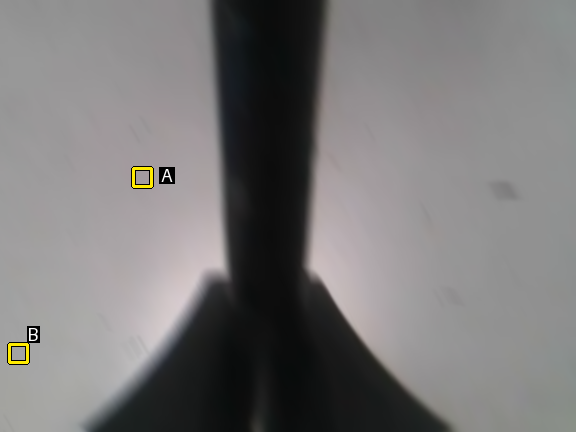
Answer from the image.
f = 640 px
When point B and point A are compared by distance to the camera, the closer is point A.
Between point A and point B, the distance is 14.0 cm.
